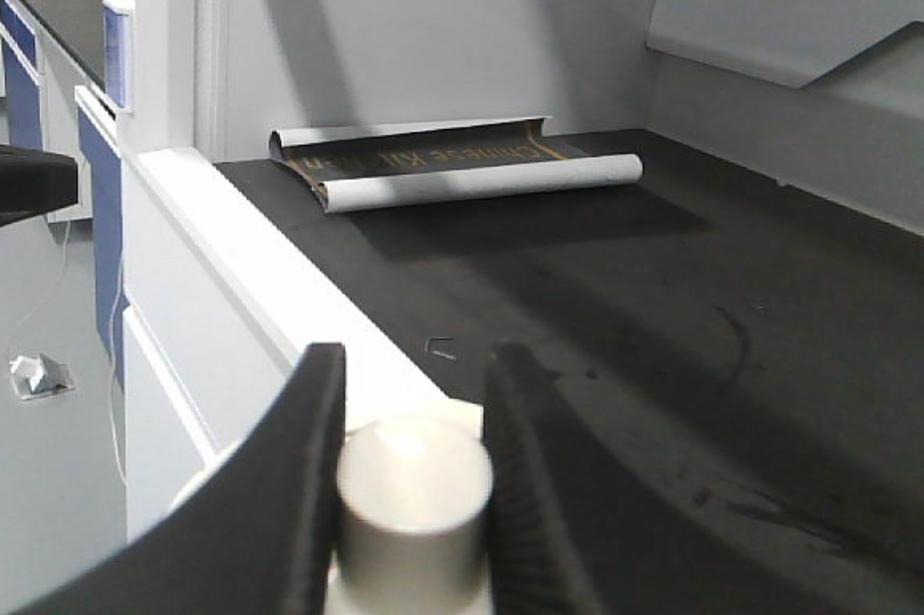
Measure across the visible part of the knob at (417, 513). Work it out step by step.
Actual size ≈ 1.9 cm
Opposite edges: (342, 513), (484, 513)
Size in pixels = 484 − 342 = 142 px
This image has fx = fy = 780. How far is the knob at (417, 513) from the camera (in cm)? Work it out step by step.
Depth = focal length × actual size ÷ size in pixels = 780 × 1.9 ÷ 142 = 10.4 cm
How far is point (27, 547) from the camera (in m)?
1.413
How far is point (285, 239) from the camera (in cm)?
68.3
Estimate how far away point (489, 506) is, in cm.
10.7
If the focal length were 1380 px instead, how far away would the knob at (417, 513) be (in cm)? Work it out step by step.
Depth = focal length × actual size ÷ size in pixels = 1380 × 1.9 ÷ 142 = 18.5 cm
